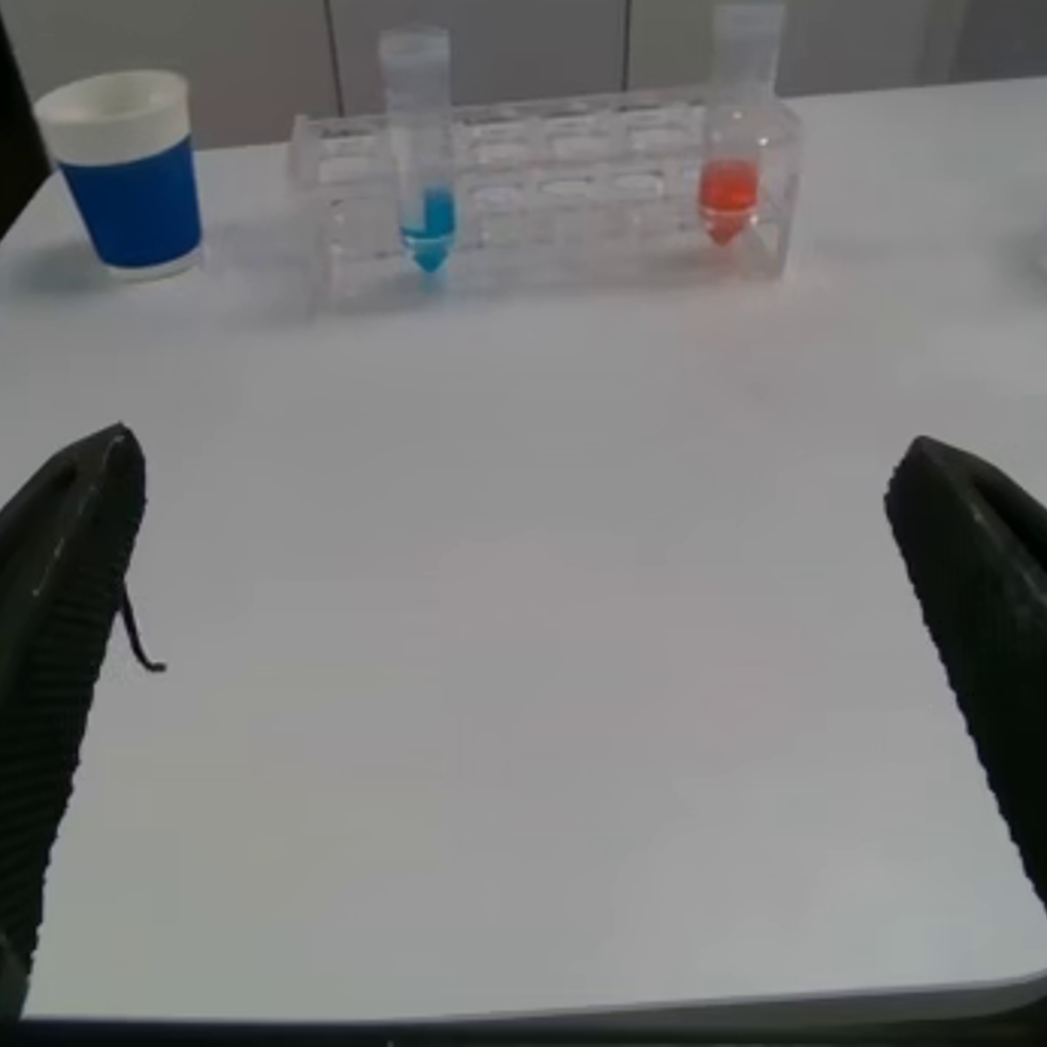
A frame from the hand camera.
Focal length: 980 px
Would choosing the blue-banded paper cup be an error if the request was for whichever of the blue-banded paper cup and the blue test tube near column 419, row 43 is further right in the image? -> Yes.
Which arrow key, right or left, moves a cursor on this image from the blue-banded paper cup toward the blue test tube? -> Right.
